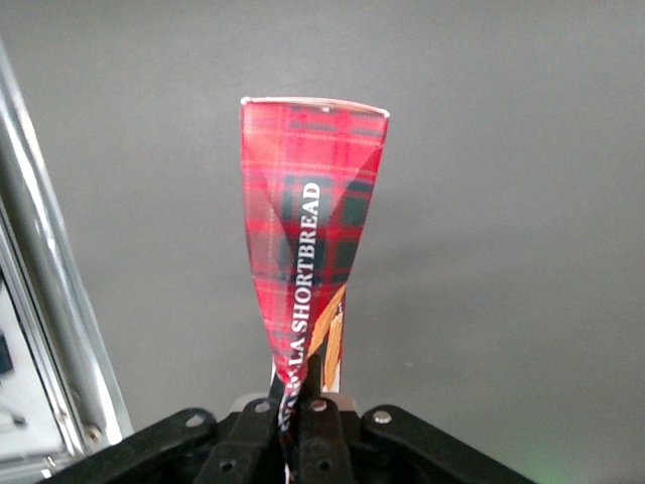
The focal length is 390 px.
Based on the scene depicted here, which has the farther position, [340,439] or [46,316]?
[46,316]

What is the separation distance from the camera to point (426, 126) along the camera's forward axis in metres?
0.458

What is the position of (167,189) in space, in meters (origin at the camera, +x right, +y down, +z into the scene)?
(-0.188, -0.069, 0.464)

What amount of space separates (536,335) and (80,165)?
61.0cm

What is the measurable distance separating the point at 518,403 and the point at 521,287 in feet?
0.554

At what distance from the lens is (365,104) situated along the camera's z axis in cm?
45.1

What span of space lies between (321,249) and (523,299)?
1.573 feet

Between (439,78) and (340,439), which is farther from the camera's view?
(439,78)

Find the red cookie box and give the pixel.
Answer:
(310,243)

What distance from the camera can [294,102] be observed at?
103 mm

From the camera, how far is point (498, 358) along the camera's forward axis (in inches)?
20.57

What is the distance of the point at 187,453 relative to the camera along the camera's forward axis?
10.3 centimetres

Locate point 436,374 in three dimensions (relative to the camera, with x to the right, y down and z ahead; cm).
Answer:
(15.0, 17.2, 52.6)

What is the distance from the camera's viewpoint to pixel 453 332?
20.21 inches

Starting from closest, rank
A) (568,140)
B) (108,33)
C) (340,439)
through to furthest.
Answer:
(340,439), (108,33), (568,140)

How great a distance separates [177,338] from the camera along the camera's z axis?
1.660ft

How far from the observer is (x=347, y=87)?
44.7 centimetres

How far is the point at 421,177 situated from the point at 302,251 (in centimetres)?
39.3
